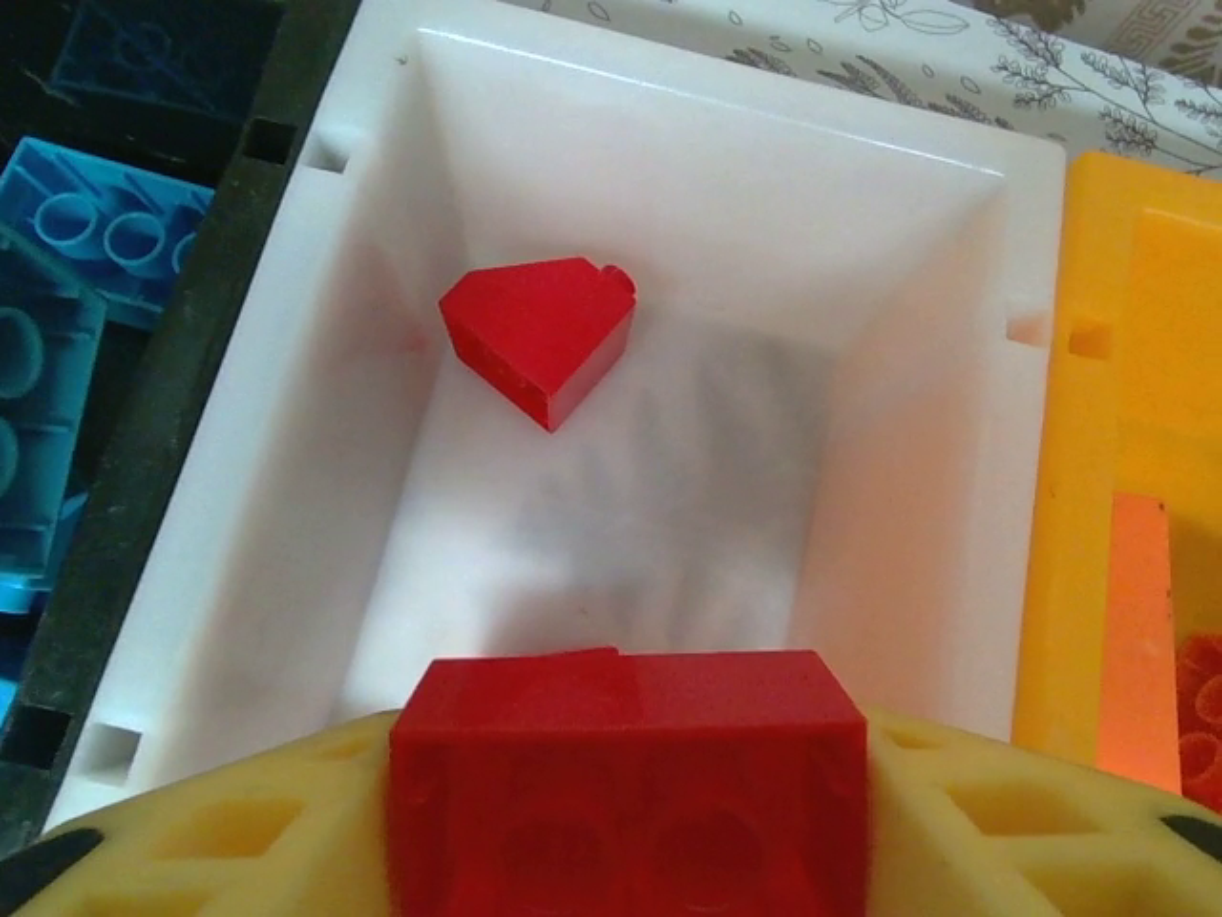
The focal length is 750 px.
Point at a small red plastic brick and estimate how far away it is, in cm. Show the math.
Pixel: (600, 782)
Edges: (390, 783), (865, 783)
Apparent size = 865 - 390 = 475 px
Real size ≈ 4.6 cm
Distance = focal length × real size / apparent size = 750 × 4.6 / 475 = 7.3 cm
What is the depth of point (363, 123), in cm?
11.6
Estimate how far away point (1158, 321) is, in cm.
15.8
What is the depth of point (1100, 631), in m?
0.106
